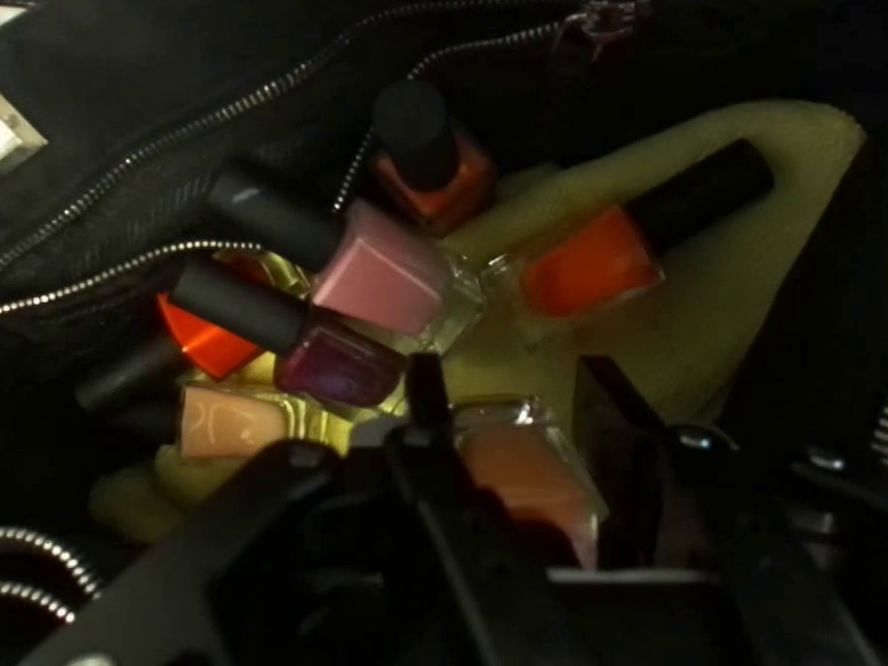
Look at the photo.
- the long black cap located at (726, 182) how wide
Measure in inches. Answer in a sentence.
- Edge to edge, the long black cap located at (726, 182) spans 0.6 inches.
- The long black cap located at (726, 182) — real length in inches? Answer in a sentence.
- Measured along its longest side, the long black cap located at (726, 182) is about 1.4 inches.
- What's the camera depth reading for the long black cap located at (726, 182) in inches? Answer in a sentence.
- The z-distance from the camera to the long black cap located at (726, 182) is 8.1 inches.
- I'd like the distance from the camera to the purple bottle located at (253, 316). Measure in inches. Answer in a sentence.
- Relative to the camera, the purple bottle located at (253, 316) sits at a depth of 8.2 inches.
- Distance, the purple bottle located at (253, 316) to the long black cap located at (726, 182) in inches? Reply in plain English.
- Straight-line distance, the purple bottle located at (253, 316) to the long black cap located at (726, 182): 5.2 inches.
